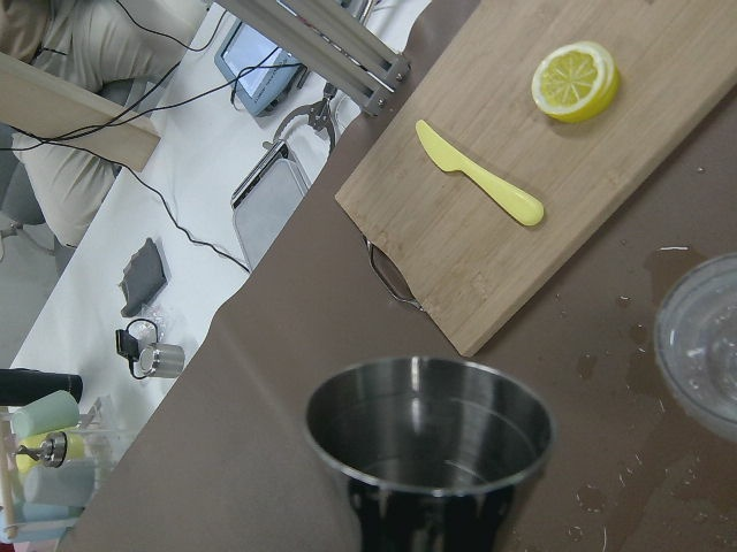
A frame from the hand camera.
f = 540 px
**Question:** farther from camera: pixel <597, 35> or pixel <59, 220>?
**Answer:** pixel <59, 220>

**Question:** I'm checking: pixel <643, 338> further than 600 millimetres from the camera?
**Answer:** nope

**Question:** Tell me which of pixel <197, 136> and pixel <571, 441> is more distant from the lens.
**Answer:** pixel <197, 136>

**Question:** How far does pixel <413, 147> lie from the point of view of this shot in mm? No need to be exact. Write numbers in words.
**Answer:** five hundred thirty-two millimetres

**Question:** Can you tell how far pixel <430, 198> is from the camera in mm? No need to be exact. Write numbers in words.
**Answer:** five hundred six millimetres

